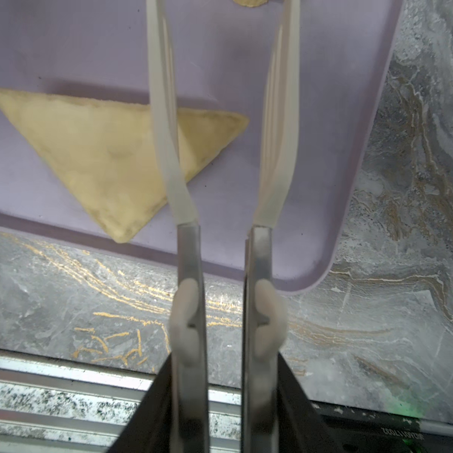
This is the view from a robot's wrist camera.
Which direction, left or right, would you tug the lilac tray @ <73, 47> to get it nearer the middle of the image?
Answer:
right
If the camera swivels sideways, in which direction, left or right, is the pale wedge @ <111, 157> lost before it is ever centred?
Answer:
right
